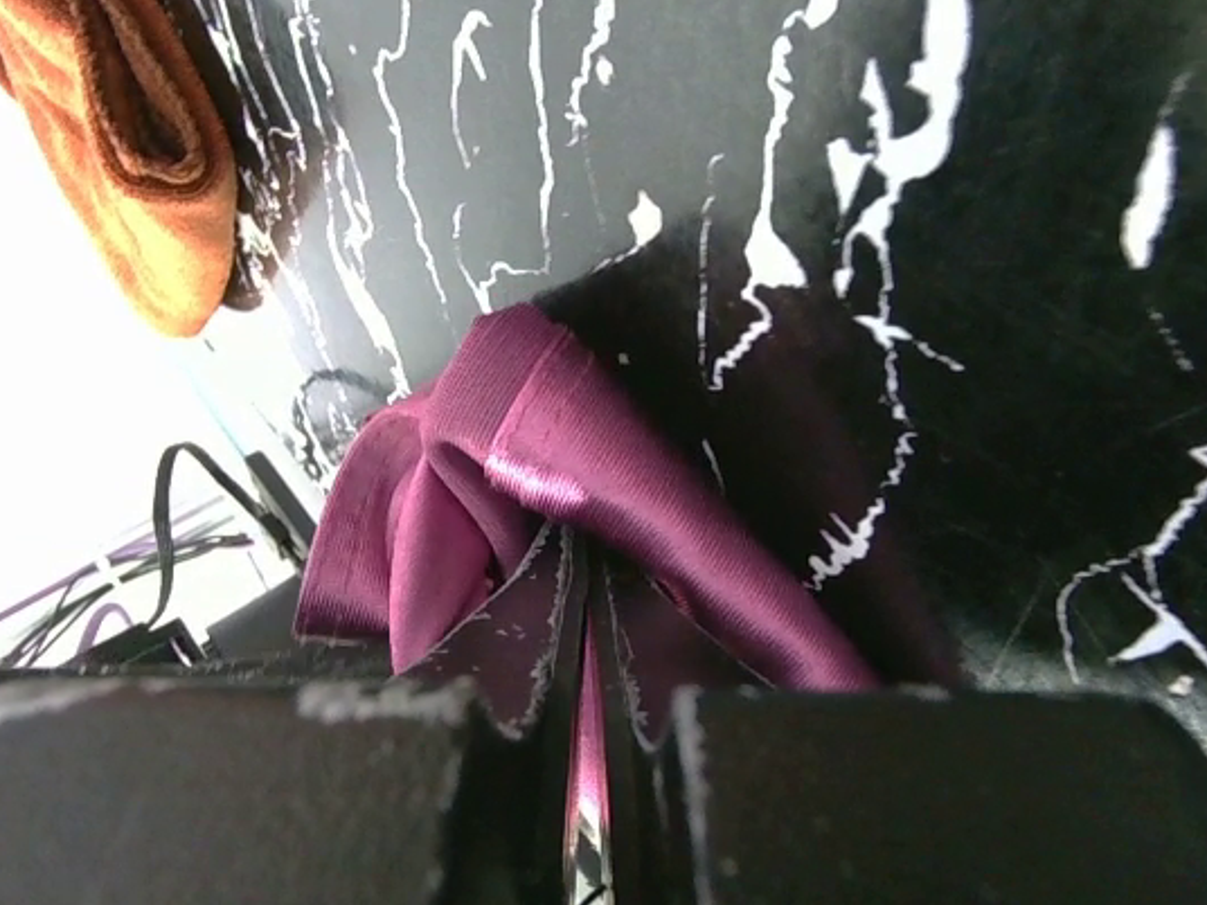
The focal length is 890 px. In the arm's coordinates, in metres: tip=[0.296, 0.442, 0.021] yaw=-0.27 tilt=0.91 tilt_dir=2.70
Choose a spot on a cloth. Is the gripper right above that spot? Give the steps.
Cloth: pixel (59, 16)
Spot straight below the gripper: (586, 529)
Error right in the picture ~ -0.188 m
Error up in the picture ~ 0.042 m
Picture right, in the arm's axes = (cos(yaw), sin(yaw)) = (cos(-0.27), sin(-0.27)) = (0.964, -0.267)
Picture up, in the arm's axes = (-sin(yaw), cos(yaw)) = (0.267, 0.964)
Move = error right * picture right + error up * picture up = -0.188 * (0.964, -0.267) + 0.042 * (0.267, 0.964) = (-0.170, 0.091) m
Goal = tip + move = (0.296, 0.442) + (-0.170, 0.091) = (0.126, 0.533) m
Distance to move = sqrt((-0.170)**2 + 0.091**2) = 0.193 m
Lined up (within 0.02 m)? 0.193 >= 0.02, so no
